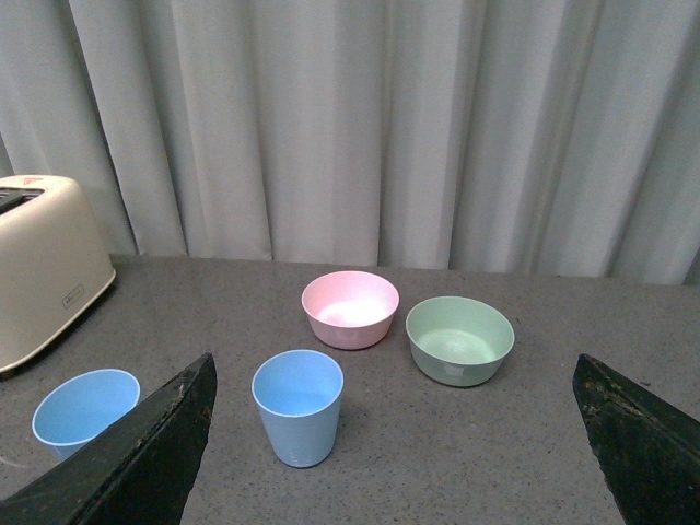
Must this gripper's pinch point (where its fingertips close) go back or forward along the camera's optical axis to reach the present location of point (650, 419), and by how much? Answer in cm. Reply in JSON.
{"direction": "back", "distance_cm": 2.4}

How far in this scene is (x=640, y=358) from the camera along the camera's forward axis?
1.663 ft

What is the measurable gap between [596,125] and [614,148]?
0.04m

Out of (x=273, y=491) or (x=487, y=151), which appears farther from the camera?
(x=487, y=151)

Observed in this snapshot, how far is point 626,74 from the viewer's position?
1.795 ft

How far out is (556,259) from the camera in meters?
0.71

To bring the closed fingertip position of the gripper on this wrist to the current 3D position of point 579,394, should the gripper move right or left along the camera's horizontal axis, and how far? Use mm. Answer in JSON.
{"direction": "right", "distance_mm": 44}

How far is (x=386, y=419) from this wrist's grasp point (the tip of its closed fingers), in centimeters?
35.4

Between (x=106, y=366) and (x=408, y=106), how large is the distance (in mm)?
496

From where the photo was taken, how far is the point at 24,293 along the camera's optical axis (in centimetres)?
47.5

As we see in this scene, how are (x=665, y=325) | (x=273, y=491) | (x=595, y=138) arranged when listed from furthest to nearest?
(x=595, y=138) > (x=665, y=325) > (x=273, y=491)

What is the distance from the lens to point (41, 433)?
0.32 meters

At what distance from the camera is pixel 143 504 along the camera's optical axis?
72mm

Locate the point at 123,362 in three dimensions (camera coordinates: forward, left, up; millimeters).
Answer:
(503, 265, -110)

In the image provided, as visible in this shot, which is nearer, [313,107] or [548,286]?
[313,107]

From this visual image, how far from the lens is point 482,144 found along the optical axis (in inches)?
24.40

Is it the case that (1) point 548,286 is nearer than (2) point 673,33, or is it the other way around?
(2) point 673,33

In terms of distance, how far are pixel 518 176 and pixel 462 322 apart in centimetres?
23.4

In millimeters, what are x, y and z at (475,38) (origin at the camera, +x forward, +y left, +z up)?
(540, -156, 286)

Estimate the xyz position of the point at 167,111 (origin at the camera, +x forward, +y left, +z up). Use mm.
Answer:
(599, 253, 217)

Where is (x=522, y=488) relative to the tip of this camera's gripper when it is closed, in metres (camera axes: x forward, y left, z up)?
(0.266, -0.138, -0.165)

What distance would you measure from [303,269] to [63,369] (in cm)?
33.5

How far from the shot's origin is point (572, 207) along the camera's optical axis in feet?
2.16

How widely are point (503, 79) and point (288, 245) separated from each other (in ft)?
1.28

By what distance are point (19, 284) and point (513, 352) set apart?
561mm

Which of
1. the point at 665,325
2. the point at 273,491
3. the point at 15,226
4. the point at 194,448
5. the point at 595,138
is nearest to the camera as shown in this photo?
the point at 194,448

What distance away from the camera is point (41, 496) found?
60 mm
